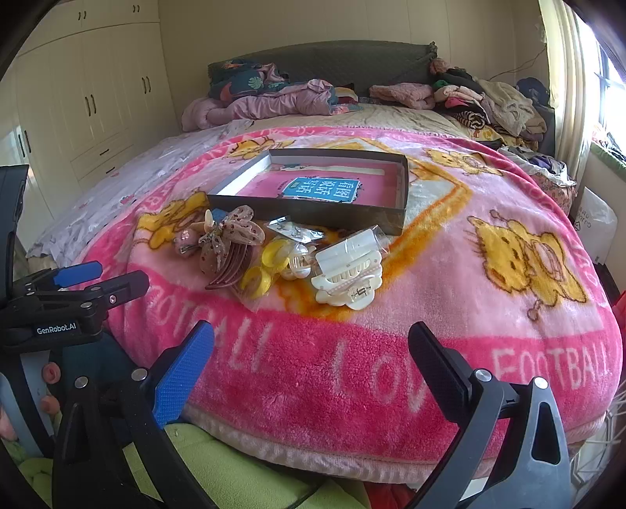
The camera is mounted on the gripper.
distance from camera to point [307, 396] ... 175 mm
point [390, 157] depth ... 434 mm
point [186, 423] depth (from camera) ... 198 mm
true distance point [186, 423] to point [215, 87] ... 1819 mm
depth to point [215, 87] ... 1271 mm
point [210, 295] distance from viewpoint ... 255 mm
